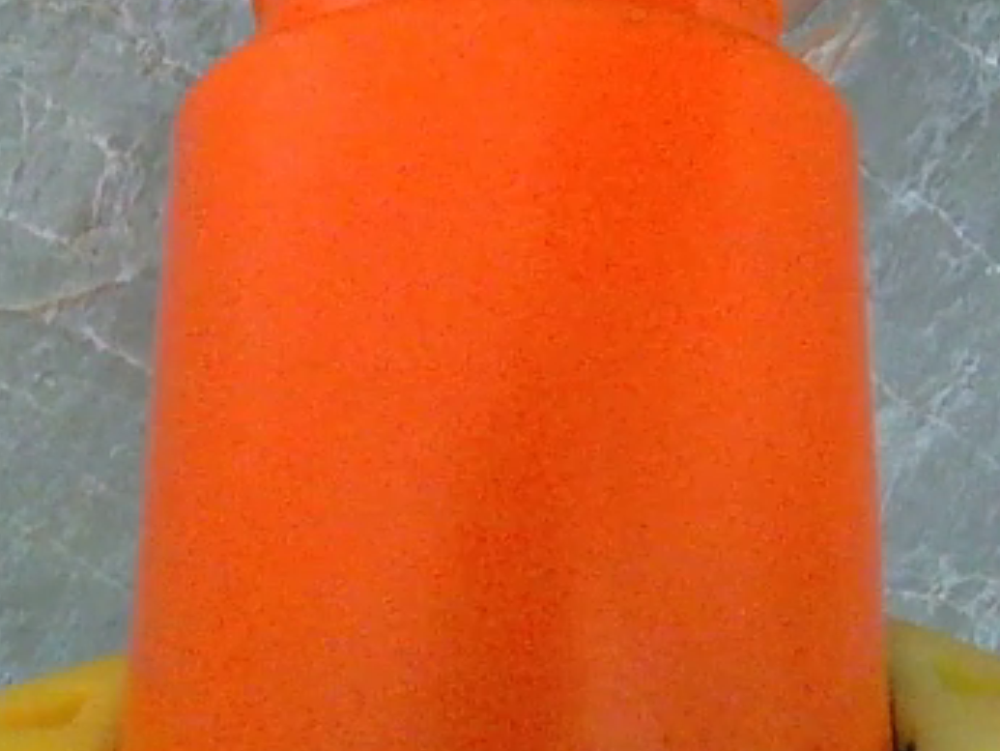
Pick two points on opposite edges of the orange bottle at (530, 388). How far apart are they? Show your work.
True size ≈ 4.7 cm
Edges: (155, 388), (868, 388)
Size in the image = 868 - 155 = 713 px
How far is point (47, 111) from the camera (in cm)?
13.4
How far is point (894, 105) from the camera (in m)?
0.138
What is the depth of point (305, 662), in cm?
6.3
